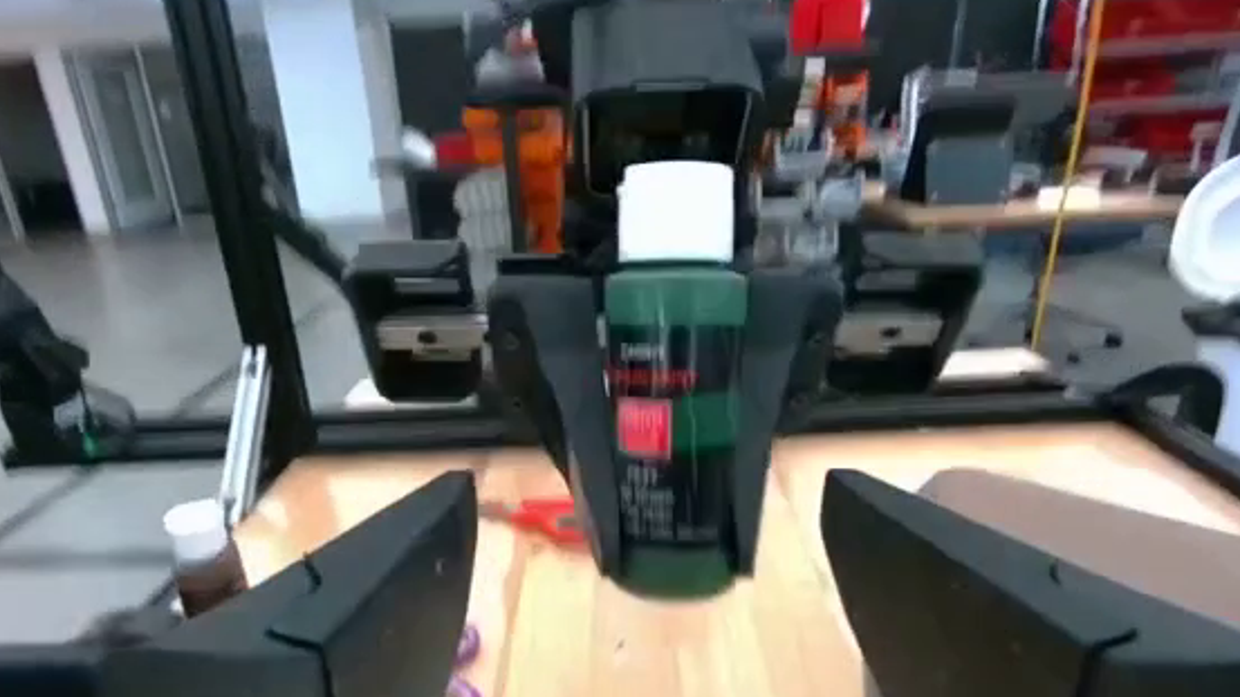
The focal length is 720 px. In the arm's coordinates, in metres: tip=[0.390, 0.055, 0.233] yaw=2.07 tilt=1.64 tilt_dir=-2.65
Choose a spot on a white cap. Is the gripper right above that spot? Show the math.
White cap: pixel (676, 214)
Where the gripper would land: below the image
Error right in the image ~ 0.014 m
Error up in the image ~ 0.065 m
Image right, in the arm's axes = (cos(yaw), sin(yaw)) = (cos(2.07), sin(2.07)) = (-0.479, 0.878)
Image up, in the arm's axes = (-sin(yaw), cos(yaw)) = (-0.878, -0.479)
Move = error right * image right + error up * image up = 0.014 * (-0.479, 0.878) + 0.065 * (-0.878, -0.479) = (-0.064, -0.019) m
Target = tip + move = (0.390, 0.055) + (-0.064, -0.019) = (0.326, 0.036) m
Length of the move = sqrt((-0.064)**2 + (-0.019)**2) = 0.067 m
Lined up (within 0.02 m)? 0.067 >= 0.02, so no
